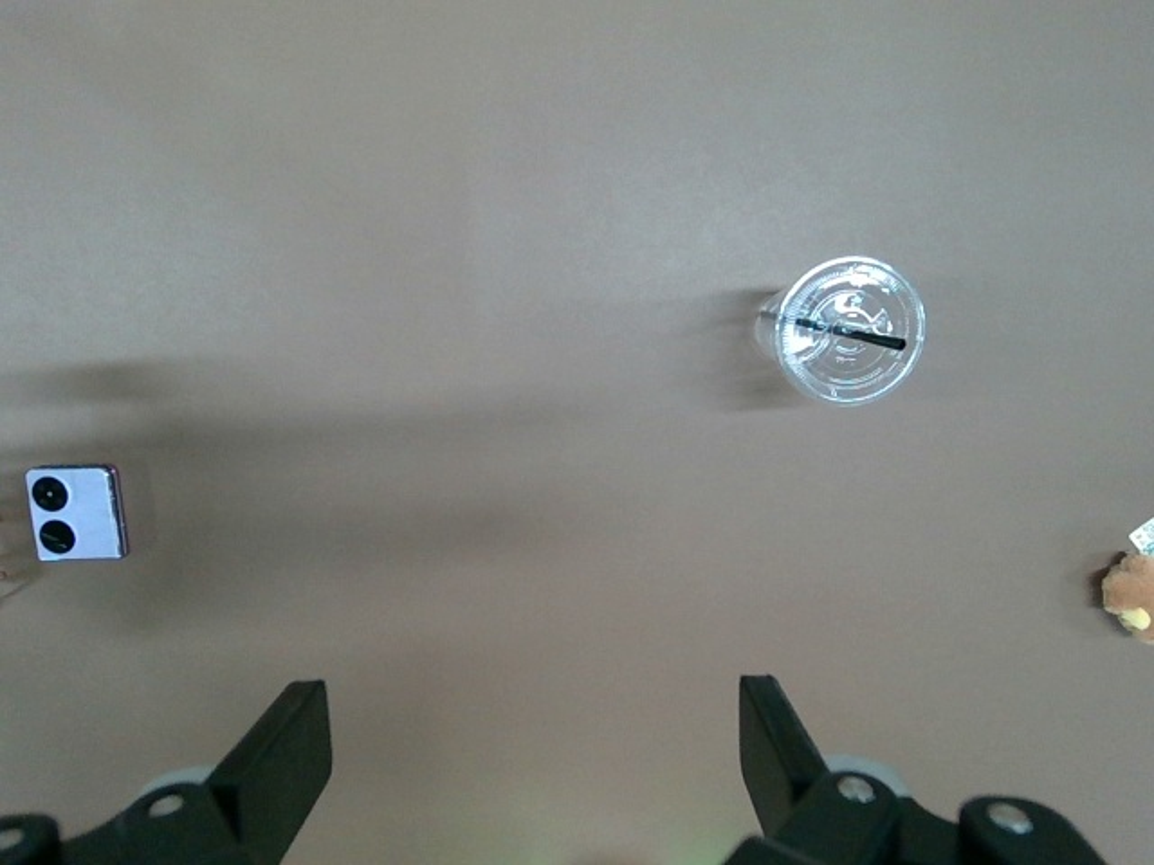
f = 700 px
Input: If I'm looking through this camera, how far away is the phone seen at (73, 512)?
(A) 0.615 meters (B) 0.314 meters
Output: (A) 0.615 meters
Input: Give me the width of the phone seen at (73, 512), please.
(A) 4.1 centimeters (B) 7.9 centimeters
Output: (B) 7.9 centimeters
